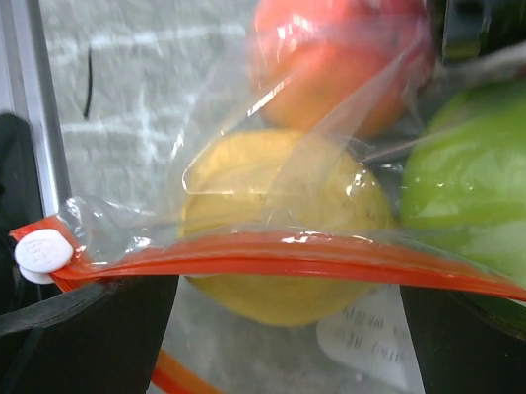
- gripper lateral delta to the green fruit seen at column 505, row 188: right: 7 centimeters
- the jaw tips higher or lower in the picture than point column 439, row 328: higher
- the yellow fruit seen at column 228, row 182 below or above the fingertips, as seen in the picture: above
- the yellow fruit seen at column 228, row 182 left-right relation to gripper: left
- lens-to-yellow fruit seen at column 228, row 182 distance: 14 centimeters
